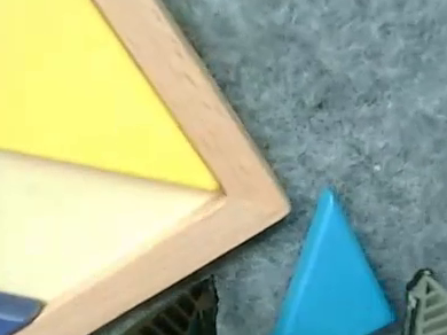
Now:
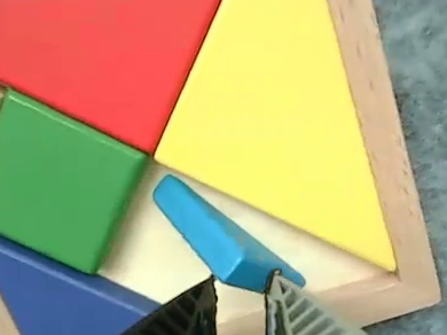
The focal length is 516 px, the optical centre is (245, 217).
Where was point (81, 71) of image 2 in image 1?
out of view
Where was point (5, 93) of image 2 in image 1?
out of view
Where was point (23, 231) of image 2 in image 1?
out of view
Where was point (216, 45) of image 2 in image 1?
out of view
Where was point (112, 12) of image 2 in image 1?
out of view
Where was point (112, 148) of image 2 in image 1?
out of view
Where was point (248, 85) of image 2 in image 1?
out of view
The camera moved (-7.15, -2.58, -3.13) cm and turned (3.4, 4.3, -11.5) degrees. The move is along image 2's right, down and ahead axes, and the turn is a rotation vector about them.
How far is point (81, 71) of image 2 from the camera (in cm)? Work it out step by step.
In image 1: out of view, so can't triangulate
Estimated depth ~ 11.9 cm
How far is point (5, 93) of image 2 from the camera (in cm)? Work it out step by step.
In image 1: out of view, so can't triangulate
Estimated depth ~ 12.1 cm
